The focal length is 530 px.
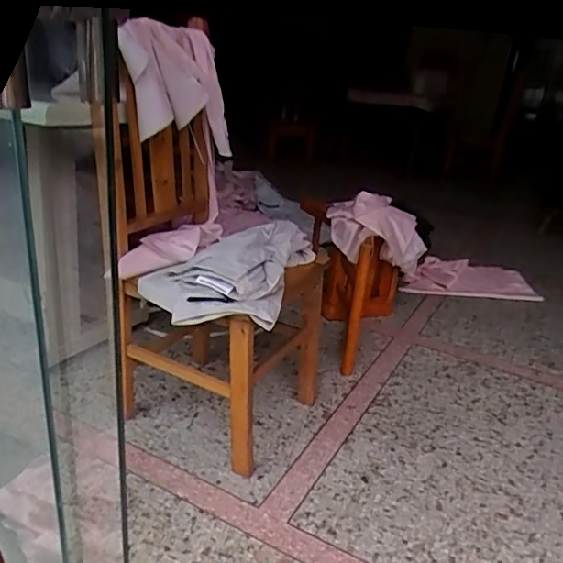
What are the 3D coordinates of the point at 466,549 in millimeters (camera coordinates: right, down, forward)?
(355, 515, 1026)

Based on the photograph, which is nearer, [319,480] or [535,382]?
[319,480]

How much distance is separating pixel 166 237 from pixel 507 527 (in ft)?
3.065

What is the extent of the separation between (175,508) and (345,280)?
0.847m

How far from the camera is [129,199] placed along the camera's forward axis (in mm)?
1162

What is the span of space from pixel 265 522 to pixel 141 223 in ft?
2.208

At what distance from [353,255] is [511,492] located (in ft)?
2.508

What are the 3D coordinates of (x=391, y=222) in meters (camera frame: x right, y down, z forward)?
(0.340, -0.182, 1.643)

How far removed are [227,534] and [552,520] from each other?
26.24 inches

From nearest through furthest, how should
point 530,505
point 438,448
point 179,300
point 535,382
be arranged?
point 179,300
point 530,505
point 438,448
point 535,382

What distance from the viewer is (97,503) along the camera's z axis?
1.050m

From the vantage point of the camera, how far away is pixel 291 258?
1.239 meters

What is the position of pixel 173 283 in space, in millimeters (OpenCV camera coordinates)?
(-213, 5, 1057)

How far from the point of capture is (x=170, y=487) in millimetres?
1109

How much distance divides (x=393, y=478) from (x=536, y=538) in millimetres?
294

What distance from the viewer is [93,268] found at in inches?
63.33

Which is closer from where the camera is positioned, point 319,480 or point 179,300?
point 179,300

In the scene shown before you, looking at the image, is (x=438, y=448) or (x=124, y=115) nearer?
(x=124, y=115)

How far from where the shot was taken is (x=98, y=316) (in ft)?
5.224

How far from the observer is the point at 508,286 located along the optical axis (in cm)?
199.7

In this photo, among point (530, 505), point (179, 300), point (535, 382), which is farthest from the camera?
point (535, 382)

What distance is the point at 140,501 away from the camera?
107.9 centimetres

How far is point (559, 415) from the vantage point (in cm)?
140.1
